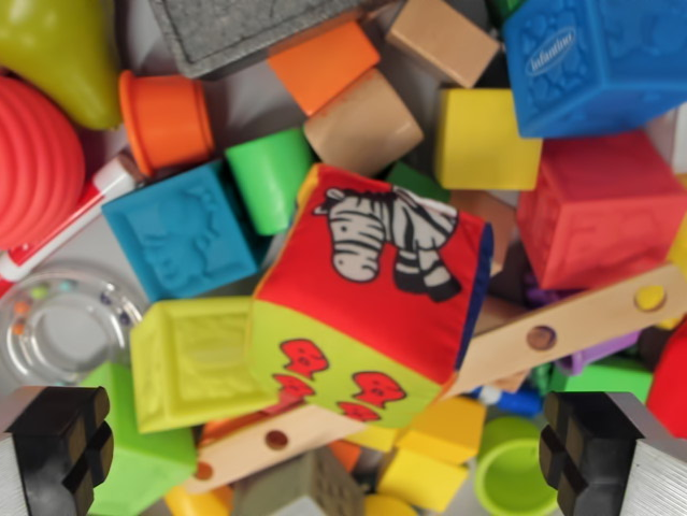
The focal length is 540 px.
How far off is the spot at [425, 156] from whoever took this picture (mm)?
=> 295 millimetres
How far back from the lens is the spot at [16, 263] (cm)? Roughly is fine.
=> 30 centimetres
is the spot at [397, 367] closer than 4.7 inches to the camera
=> no
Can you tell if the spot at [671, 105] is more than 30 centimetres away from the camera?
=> no
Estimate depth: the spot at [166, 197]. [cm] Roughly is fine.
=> 25 centimetres
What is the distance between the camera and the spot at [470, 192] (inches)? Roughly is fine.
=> 12 inches
